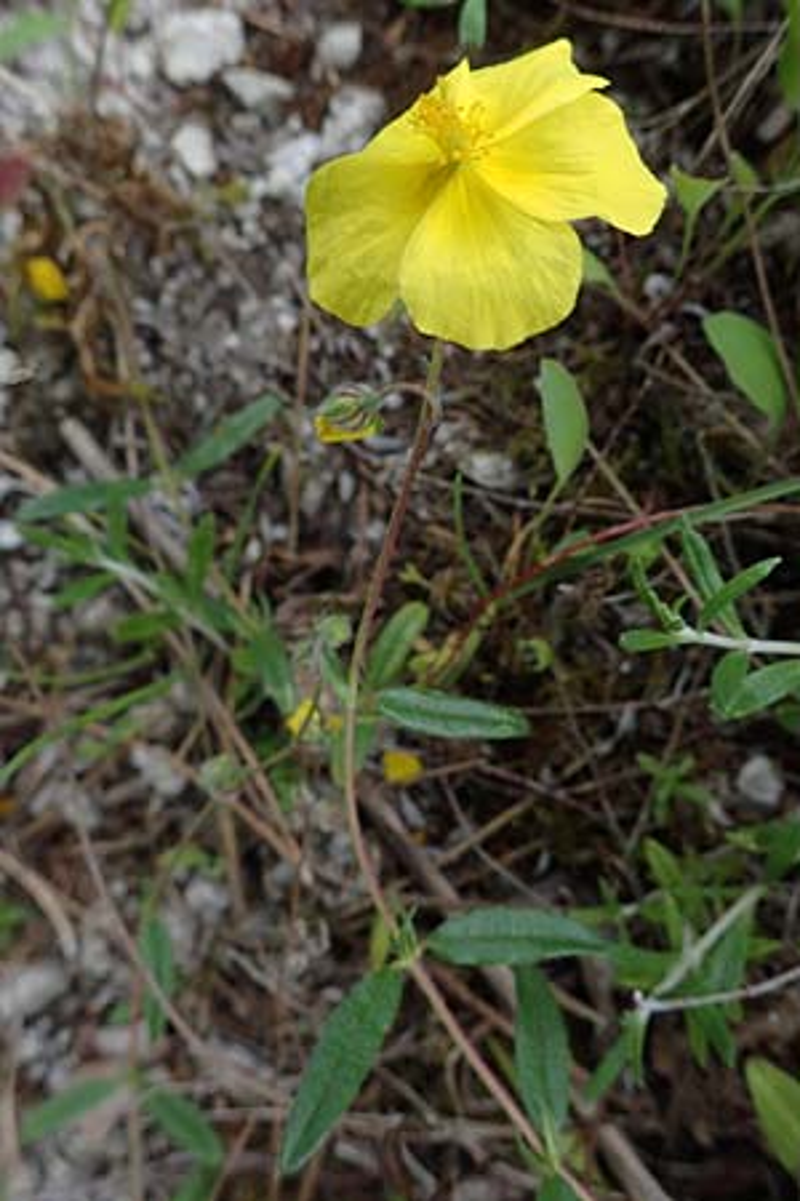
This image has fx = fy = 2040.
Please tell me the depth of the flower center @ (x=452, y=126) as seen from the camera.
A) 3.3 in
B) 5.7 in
B) 5.7 in

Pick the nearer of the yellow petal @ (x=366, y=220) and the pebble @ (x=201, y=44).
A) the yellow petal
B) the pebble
A) the yellow petal

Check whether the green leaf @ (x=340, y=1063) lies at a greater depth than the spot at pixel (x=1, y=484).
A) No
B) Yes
A) No

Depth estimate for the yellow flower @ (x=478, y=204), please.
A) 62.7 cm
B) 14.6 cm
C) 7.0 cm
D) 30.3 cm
B) 14.6 cm

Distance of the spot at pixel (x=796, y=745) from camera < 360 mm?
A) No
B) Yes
B) Yes

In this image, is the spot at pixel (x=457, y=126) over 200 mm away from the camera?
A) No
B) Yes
A) No

